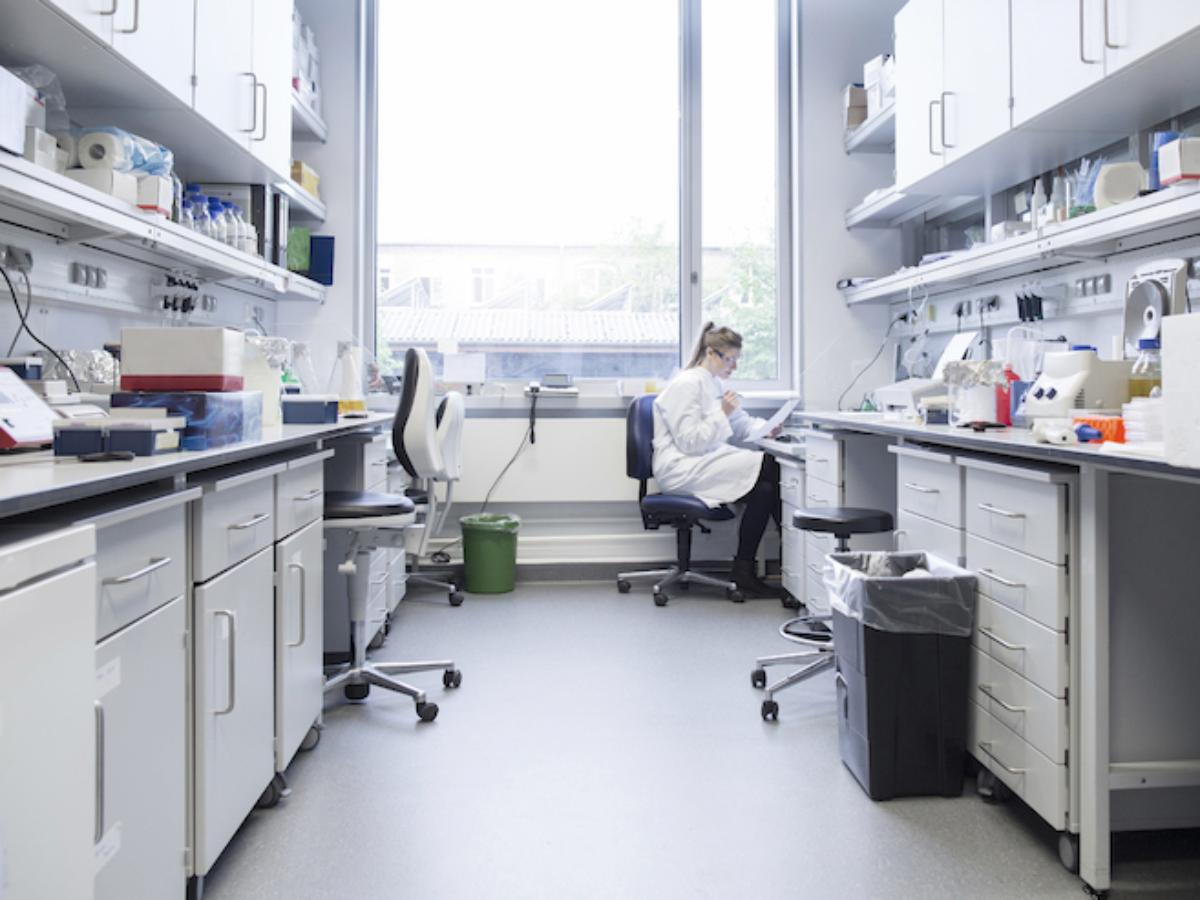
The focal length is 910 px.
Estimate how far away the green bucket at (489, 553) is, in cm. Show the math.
Opposite edges: (489, 513), (489, 594)
True size ~ 36.9 cm
Apparent size = 594 - 513 = 81 px
Depth = focal length * true size / apparent size = 910 * 36.9 / 81 = 414.6 cm
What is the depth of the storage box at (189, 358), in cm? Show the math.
Opposite edges: (121, 358), (242, 358)
True size ~ 24.5 cm
Apparent size = 242 - 121 = 121 px
Depth = focal length * true size / apparent size = 910 * 24.5 / 121 = 184.3 cm
